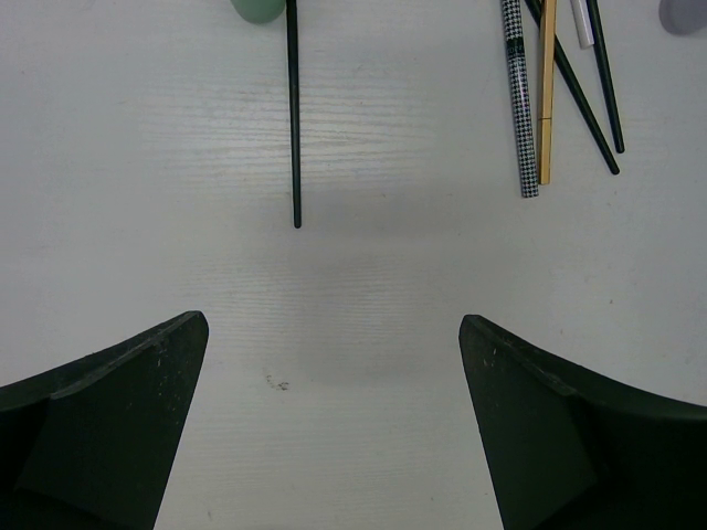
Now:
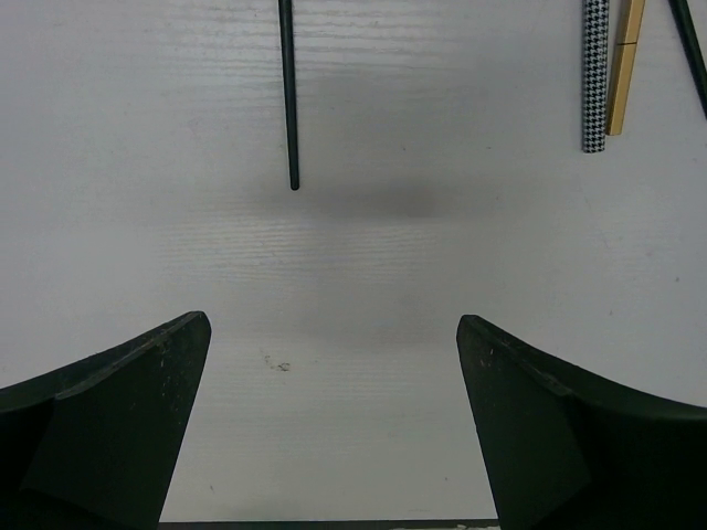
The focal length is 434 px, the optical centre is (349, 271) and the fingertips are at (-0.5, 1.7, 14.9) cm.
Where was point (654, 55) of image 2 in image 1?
[565, 127]
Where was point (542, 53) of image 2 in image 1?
[485, 125]
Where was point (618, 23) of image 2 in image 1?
[536, 105]
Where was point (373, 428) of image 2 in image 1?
[364, 449]
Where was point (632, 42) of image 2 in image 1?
[548, 117]
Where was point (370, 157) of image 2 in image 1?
[358, 202]
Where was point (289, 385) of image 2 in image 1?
[288, 404]
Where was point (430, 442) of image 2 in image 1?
[417, 462]
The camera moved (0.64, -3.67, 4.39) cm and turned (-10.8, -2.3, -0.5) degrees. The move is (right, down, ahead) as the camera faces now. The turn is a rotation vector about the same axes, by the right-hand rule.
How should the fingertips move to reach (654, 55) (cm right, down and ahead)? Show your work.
In image 1: (565, 127)
Lens distortion: small
With the camera's turn undone = (565, 127) rotated by (10.8, 2.3, 0.5) degrees = (609, 27)
Disparity in x = 609 - 654 = -45 px
Pixels from centre = 609 - 349 = 260 px
Depth = (focal length * move right - pixels from centre * move ahead) / disparity = (434 * 0.64 - 260 * 4.39) / (-45) = (277.76 - 1141.4) / (-45) = -863.64 / (-45) = 19.2 cm
Right of the camera: about 13.7 cm
Down from the camera: about -9.7 cm
Offset = (right, down, depth) - fingertips = (13.7, -9.7, 19.2) - (-0.5, 1.7, 14.9) = (14.2, -11.4, 4.3) cm
Between the fingers? no
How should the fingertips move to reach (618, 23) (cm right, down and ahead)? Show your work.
In image 1: (536, 105)
Lens distortion: small
With the camera's turn undone = (536, 105) rotated by (10.8, 2.3, 0.5) degrees = (579, 0)
Disparity in x = 579 - 618 = -39 px
Pixels from centre = 579 - 349 = 230 px
Depth = (focal length * move right - pixels from centre * move ahead) / disparity = (434 * 0.64 - 230 * 4.39) / (-39) = (277.76 - 1009.7) / (-39) = -731.94 / (-39) = 18.8 cm
Right of the camera: about 11.8 cm
Down from the camera: about -10.9 cm
Offset = (right, down, depth) - fingertips = (11.8, -10.9, 18.8) - (-0.5, 1.7, 14.9) = (12.3, -12.6, 3.9) cm
Between the fingers? no
